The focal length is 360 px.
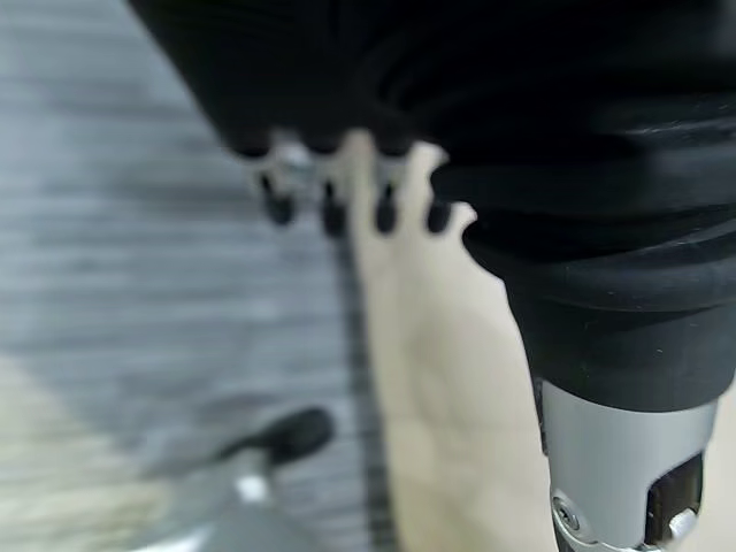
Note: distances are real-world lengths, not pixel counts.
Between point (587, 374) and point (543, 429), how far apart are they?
0.152 ft

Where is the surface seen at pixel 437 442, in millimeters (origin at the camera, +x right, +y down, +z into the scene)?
(60, 142, 351)

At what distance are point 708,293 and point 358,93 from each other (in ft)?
0.303

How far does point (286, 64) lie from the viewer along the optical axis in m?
0.089

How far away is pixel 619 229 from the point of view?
0.064 metres

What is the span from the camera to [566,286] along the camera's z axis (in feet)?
0.230

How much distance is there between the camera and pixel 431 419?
358 mm

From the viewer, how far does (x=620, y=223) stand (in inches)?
2.51

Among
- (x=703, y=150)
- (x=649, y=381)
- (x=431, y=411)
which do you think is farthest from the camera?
(x=431, y=411)

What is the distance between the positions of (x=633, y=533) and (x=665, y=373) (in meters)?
0.064

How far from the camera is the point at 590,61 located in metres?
0.052

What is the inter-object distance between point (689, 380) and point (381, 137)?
0.115 m

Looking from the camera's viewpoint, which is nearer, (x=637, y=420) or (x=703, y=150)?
(x=703, y=150)

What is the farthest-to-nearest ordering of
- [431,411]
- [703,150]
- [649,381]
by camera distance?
[431,411]
[649,381]
[703,150]

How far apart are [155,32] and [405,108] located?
6.1cm

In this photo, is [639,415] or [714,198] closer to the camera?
[714,198]

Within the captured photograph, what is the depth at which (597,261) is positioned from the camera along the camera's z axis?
66 mm

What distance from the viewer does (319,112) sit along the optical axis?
10.0 centimetres

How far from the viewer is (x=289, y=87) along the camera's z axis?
0.323ft

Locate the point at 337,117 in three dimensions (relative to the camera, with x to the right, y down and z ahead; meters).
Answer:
(-0.010, -0.048, 0.098)

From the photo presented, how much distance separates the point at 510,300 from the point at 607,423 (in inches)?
1.47

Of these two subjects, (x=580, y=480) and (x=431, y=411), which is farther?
(x=431, y=411)

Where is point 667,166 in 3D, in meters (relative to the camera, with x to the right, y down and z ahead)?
(0.044, -0.020, 0.054)
